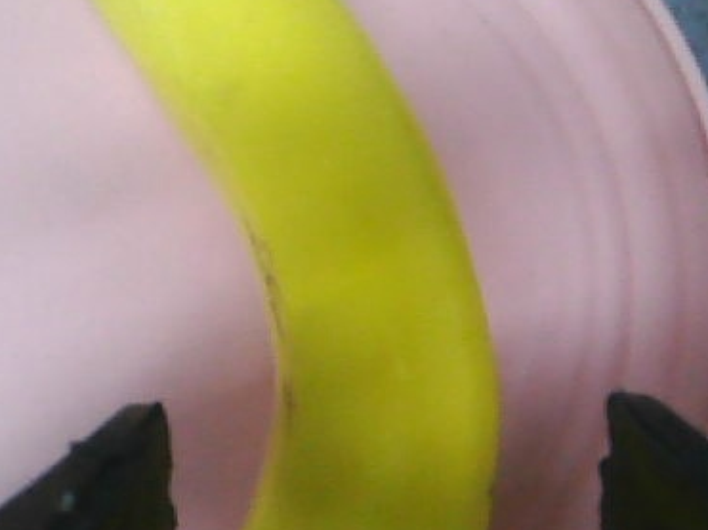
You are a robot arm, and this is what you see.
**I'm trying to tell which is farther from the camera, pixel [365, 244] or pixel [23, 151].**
Pixel [23, 151], it's more distant.

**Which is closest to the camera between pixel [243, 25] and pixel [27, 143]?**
Closer: pixel [243, 25]

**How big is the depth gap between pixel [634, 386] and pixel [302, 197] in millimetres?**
It's 24 mm deeper.

